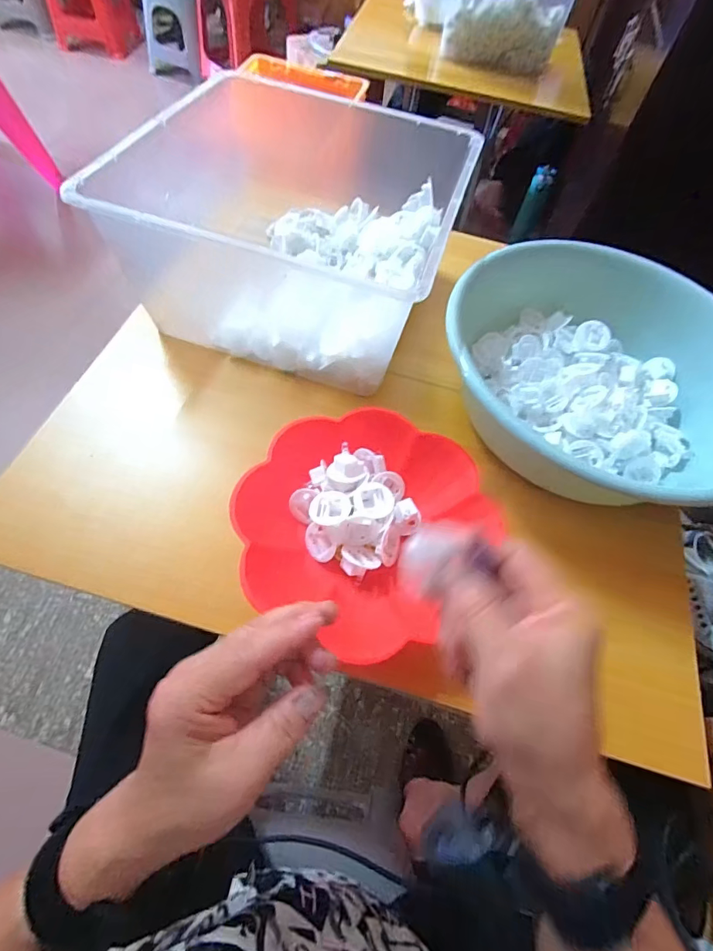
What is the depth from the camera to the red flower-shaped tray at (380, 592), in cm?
35.8
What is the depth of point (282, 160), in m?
0.397
